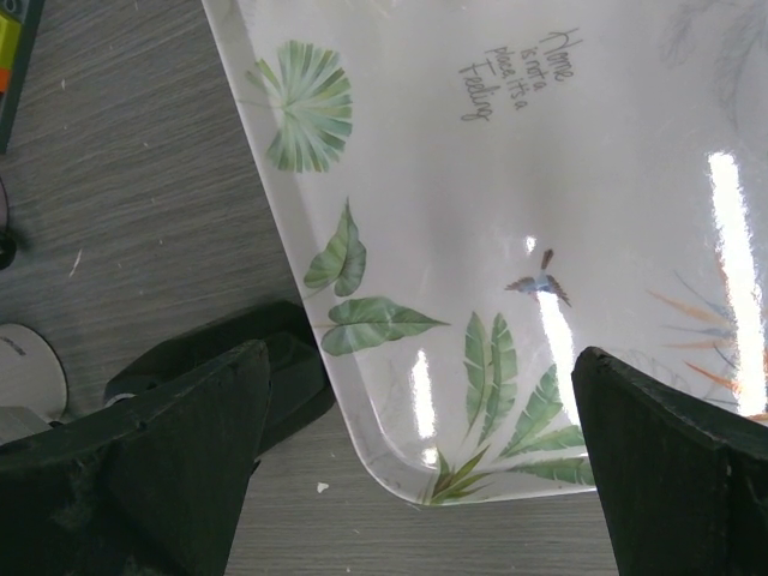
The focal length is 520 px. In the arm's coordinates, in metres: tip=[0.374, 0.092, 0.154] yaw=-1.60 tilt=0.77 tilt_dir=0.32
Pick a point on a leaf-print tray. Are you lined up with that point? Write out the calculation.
Leaf-print tray: pixel (633, 179)
Where the gripper would land if it went straight down: (503, 290)
Error right in the picture ≈ 0.060 m
Error up in the picture ≈ 0.057 m
Picture right, in the arm's axes = (cos(yaw), sin(yaw)) = (cos(-1.60), sin(-1.60)) = (-0.029, -1.000)
Picture up, in the arm's axes = (-sin(yaw), cos(yaw)) = (1.000, -0.029)
Move = error right × picture right + error up × picture up = 0.060 × (-0.029, -1.000) + 0.057 × (1.000, -0.029) = (0.055, -0.062) m
Goal = tip + move = (0.374, 0.092) + (0.055, -0.062) = (0.429, 0.030) m
Distance to move = √(0.055² + (-0.062)²) = 0.083 m
Lined up (within 0.02 m)? 0.083 ≥ 0.02, so no
